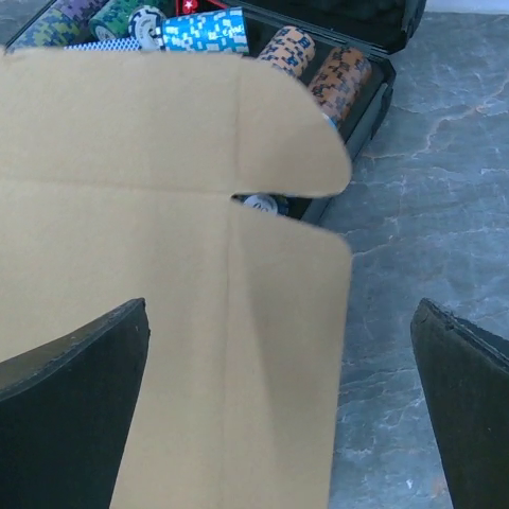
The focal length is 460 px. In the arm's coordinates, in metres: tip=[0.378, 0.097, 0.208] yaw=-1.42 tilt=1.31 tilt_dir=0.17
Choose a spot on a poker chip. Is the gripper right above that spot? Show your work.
Poker chip: pixel (141, 23)
Spot straight below the gripper: (292, 352)
Error right in the image ≈ -0.131 m
Error up in the image ≈ 0.296 m
Image right, in the arm's axes = (cos(yaw), sin(yaw)) = (cos(-1.42), sin(-1.42)) = (0.150, -0.989)
Image up, in the arm's axes = (-sin(yaw), cos(yaw)) = (0.989, 0.150)
Move = error right × image right + error up × image up = -0.131 × (0.150, -0.989) + 0.296 × (0.989, 0.150) = (0.273, 0.174) m
Goal = tip + move = (0.378, 0.097) + (0.273, 0.174) = (0.651, 0.271) m
Distance to move = √(0.273² + 0.174²) = 0.324 m
Lined up (within 0.02 m)? 0.324 ≥ 0.02, so no
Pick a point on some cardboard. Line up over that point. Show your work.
Cardboard: pixel (44, 169)
Spot straight below the gripper: (292, 352)
Error right in the image ≈ -0.113 m
Error up in the image ≈ 0.079 m
Image right, in the arm's axes = (cos(yaw), sin(yaw)) = (cos(-1.42), sin(-1.42)) = (0.150, -0.989)
Image up, in the arm's axes = (-sin(yaw), cos(yaw)) = (0.989, 0.150)
Move = error right × image right + error up × image up = -0.113 × (0.150, -0.989) + 0.079 × (0.989, 0.150) = (0.061, 0.124) m
Goal = tip + move = (0.378, 0.097) + (0.061, 0.124) = (0.439, 0.221) m
Distance to move = √(0.061² + 0.124²) = 0.138 m
Already lined up (within 0.02 m)? 0.138 ≥ 0.02, so no
